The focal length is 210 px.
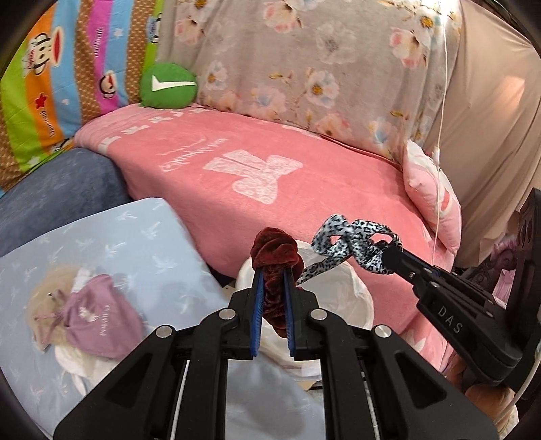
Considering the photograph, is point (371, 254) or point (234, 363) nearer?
point (371, 254)

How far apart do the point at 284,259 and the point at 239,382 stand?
0.720ft

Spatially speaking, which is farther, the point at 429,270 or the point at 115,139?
the point at 115,139

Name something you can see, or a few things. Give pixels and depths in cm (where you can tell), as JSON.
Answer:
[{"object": "purple pouch", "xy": [101, 325]}, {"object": "red scrunchie", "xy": [276, 271], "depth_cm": 11.8}]

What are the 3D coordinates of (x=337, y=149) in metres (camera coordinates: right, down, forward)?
(0.268, -0.305, 0.823)

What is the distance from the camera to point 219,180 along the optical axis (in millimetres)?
474

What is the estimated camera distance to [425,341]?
365 mm

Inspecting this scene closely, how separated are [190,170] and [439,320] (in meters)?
0.539

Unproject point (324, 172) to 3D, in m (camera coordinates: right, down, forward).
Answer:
(0.155, -0.153, 0.631)

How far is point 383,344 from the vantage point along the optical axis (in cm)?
5.9

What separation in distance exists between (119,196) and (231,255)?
537 millimetres

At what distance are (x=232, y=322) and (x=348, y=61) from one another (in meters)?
0.967

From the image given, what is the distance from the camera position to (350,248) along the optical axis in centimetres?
16.9

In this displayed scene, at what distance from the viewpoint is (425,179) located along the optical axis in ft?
1.723

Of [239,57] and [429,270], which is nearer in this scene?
[429,270]

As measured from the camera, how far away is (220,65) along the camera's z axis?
82.9 centimetres

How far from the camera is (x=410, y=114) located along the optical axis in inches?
26.14

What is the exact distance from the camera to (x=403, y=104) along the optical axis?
66.3cm
